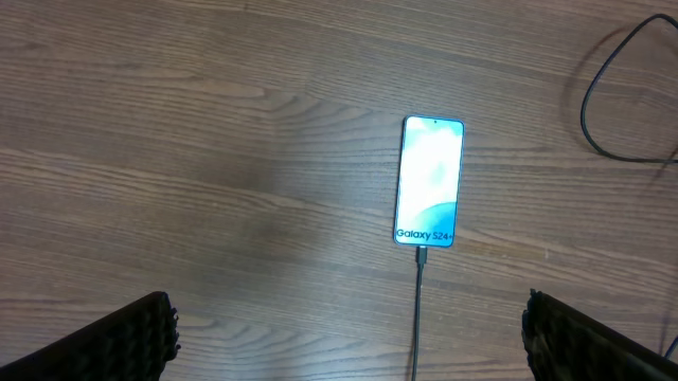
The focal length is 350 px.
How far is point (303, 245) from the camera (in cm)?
41.8
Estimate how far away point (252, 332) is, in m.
0.416
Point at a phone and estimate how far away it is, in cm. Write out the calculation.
Location: (431, 152)
Edge pixels: (423, 245), (435, 117)
Size in the image = √((435 - 423)² + (245 - 117)²) = 129 px
Actual size ≈ 15.6 cm
Depth = focal length · actual size / size in the image = 350 · 15.6 / 129 = 42.3 cm
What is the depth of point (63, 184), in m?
0.394
